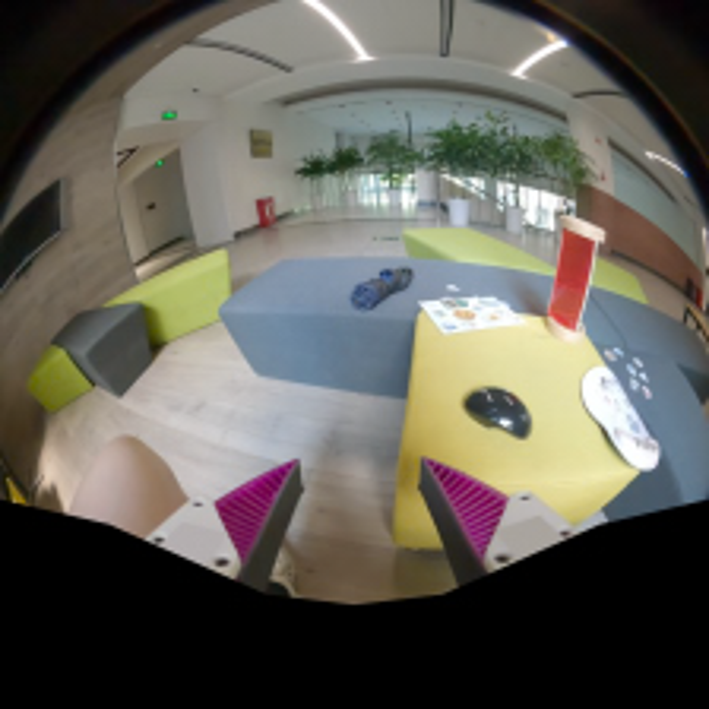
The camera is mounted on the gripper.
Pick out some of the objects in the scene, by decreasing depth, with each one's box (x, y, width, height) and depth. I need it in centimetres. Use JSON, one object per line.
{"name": "green potted plant", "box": [294, 152, 35, 57], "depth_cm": 546.8}
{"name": "green potted plant", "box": [329, 146, 35, 60], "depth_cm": 530.5}
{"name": "green potted plant", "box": [367, 133, 51, 73], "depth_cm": 489.1}
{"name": "red fire extinguisher box", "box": [256, 196, 19, 32], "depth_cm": 470.9}
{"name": "green potted plant", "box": [424, 120, 57, 108], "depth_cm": 294.6}
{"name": "green potted plant", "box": [497, 117, 44, 117], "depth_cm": 273.8}
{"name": "yellow ottoman", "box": [104, 250, 127, 95], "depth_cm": 137.1}
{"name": "green bench", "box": [402, 228, 247, 76], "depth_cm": 121.0}
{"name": "dark gray ottoman", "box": [218, 256, 406, 143], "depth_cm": 79.8}
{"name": "dark blue folded umbrella", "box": [351, 269, 60, 41], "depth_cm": 70.1}
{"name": "black computer mouse", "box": [465, 386, 67, 54], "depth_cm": 32.1}
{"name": "yellow ottoman", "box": [392, 313, 247, 235], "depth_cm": 25.2}

